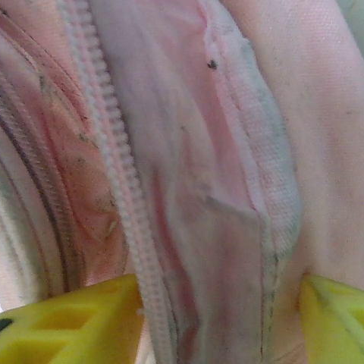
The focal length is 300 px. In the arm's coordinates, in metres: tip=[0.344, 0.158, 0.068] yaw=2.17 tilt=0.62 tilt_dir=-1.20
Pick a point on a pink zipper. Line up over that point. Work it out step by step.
Pink zipper: pixel (105, 151)
Where the gripper would land: (222, 288)
Gap right in the image ≈ -0.014 m
Gap up in the image ≈ 0.047 m
Image right, in the arm's axes = (cos(yaw), sin(yaw)) = (cos(2.17), sin(2.17)) = (-0.564, 0.826)
Image up, in the arm's axes = (-sin(yaw), cos(yaw)) = (-0.826, -0.564)
Move = gap right × image right + gap up × image up = -0.014 × (-0.564, 0.826) + 0.047 × (-0.826, -0.564) = (-0.031, -0.038) m
Target = tip + move = (0.344, 0.158) + (-0.031, -0.038) = (0.313, 0.120) m
Length of the move = √((-0.031)² + (-0.038)²) = 0.049 m
Lined up before moving (within 0.02 m)? 0.049 ≥ 0.02, so no
